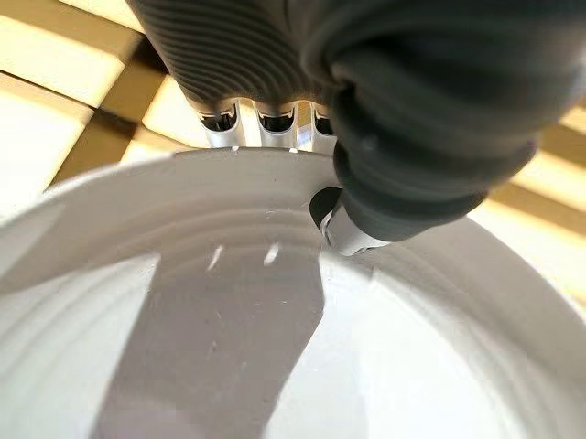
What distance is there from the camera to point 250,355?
131mm

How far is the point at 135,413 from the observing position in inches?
4.62

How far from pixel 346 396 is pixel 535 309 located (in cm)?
8.8

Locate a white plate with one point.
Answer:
[275,348]

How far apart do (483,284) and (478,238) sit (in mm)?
25

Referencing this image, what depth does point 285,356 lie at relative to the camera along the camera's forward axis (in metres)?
0.13

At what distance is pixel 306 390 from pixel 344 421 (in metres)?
0.02

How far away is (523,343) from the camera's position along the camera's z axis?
12.8 centimetres

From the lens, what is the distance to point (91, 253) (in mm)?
121

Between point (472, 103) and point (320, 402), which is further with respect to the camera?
point (320, 402)

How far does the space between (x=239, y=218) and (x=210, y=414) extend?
8.6 cm

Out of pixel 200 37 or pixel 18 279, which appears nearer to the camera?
pixel 200 37

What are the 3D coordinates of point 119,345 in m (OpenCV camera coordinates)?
(-0.078, 0.047, 0.125)

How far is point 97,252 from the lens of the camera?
12.2 centimetres

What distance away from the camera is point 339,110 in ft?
0.21

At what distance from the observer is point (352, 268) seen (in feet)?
0.48

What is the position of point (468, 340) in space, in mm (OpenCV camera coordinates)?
(79, 49, 135)
